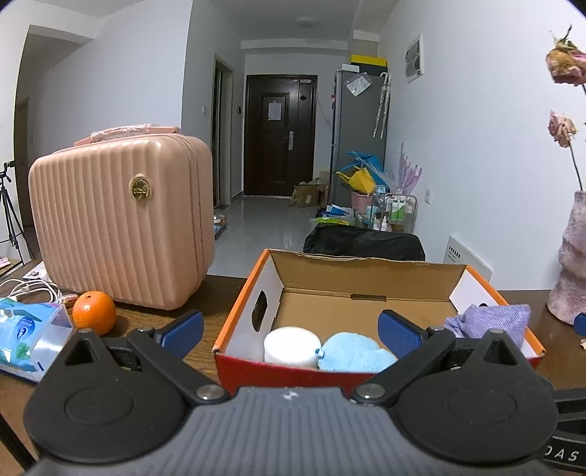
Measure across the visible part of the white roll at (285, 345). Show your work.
Actual size: about 5.6 cm
Endpoints: (263, 343), (318, 350)
Apparent size = sqrt((318 - 263)^2 + (350 - 343)^2) = 55 px
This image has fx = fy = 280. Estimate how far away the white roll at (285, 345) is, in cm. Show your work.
Depth = focal length * actual size / apparent size = 280 * 5.6 / 55 = 28.5 cm
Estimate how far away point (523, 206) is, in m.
0.694
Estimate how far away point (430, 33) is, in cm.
124.0
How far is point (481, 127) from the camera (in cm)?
92.0
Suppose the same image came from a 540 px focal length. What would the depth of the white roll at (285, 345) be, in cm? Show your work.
Depth = focal length * actual size / apparent size = 540 * 5.6 / 55 = 55.0 cm
